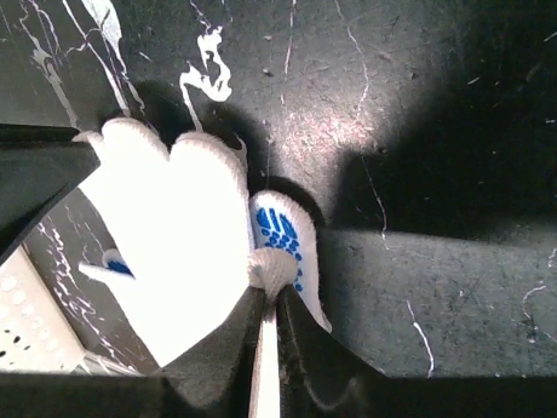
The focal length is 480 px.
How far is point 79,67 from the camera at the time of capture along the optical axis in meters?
0.17

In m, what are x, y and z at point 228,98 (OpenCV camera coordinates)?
(-0.015, -0.033, 0.146)

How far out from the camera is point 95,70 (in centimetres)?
17.2

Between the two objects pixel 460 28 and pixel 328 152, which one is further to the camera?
pixel 328 152

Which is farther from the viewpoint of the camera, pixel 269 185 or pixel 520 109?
pixel 269 185

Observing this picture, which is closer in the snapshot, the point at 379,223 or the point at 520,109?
the point at 520,109

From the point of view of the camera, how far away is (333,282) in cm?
17.3

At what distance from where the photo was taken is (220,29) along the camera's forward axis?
0.433 feet

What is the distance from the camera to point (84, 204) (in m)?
0.24

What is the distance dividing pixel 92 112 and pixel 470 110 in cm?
14.2

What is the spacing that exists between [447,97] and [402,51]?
0.048 ft

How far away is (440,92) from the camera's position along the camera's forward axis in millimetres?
110

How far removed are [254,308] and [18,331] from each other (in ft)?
0.96

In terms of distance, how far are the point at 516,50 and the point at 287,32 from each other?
5.4 centimetres

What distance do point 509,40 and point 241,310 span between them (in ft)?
0.27

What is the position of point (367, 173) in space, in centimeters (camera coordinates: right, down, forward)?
(2.5, -1.0, 13.5)

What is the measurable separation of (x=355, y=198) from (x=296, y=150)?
0.90 inches

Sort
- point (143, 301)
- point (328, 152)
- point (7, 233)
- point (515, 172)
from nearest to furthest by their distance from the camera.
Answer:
1. point (515, 172)
2. point (328, 152)
3. point (7, 233)
4. point (143, 301)

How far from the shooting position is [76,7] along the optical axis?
157 mm

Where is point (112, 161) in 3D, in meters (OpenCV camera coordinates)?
(-0.063, -0.018, 0.182)

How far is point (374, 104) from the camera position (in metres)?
0.12

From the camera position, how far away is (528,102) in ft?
0.33

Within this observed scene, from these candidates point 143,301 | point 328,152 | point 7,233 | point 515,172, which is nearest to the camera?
point 515,172
